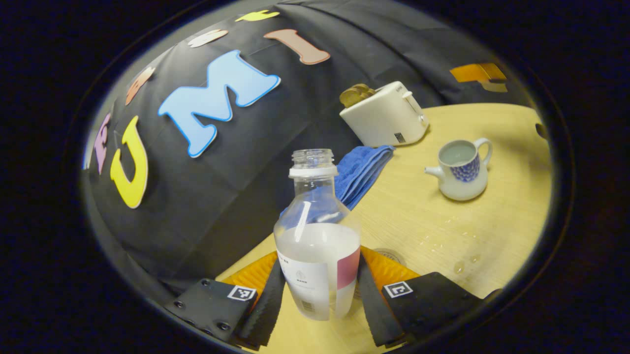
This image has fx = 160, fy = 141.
deeper object, the spot at 423,118 vs the spot at 349,238	spot at 423,118
the spot at 243,92 observed depth (inches)	15
further back: the spot at 411,241 or the spot at 302,74	spot at 302,74
farther target (the spot at 425,258, the spot at 380,197)	spot at 380,197
Euclidean distance the spot at 423,118 to the spot at 425,258 (inches)	15
